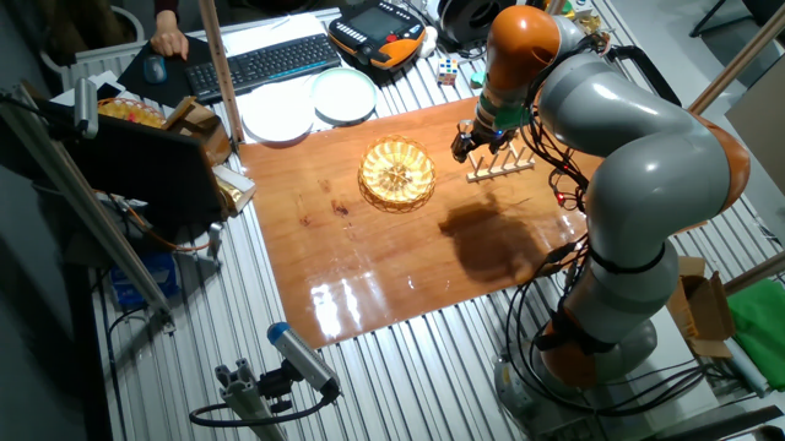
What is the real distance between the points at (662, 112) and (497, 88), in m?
0.347
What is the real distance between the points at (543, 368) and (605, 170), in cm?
41.6
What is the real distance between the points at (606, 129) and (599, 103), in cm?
3.9
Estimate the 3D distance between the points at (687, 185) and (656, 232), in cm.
7.0
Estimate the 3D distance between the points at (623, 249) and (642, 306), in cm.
14.8
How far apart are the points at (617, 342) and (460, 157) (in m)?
0.571
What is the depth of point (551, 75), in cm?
88.6
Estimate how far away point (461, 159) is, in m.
1.317
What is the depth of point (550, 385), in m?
0.998
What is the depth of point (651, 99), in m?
0.805
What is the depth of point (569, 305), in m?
0.943
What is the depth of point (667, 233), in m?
0.734
